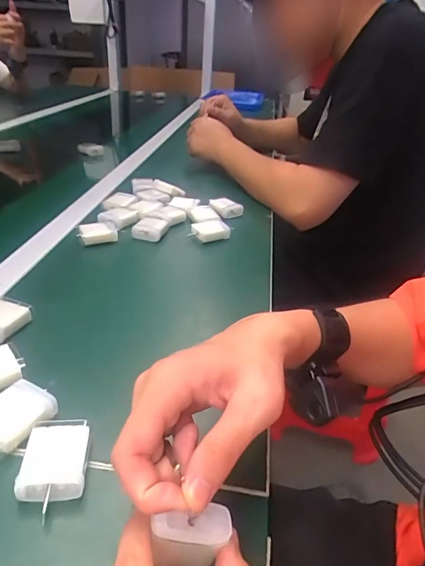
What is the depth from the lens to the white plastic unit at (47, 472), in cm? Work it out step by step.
Edge pixels: (57, 420), (43, 524)
Actual span parallel to the image plane ~ 7.2 cm
Span in the image = sqrt((57 - 43)**2 + (524 - 420)**2) = 105 px
Focal length ~ 410 px
Depth = focal length * actual span / span in the image = 410 * 7.2 / 105 = 28.1 cm
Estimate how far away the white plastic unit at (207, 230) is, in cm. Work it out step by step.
Edge pixels: (189, 235), (230, 228)
Actual span parallel to the image plane ~ 6.1 cm
Span in the image = sqrt((230 - 189)**2 + (235 - 228)**2) = 42 px
Depth = focal length * actual span / span in the image = 410 * 6.1 / 42 = 59.5 cm
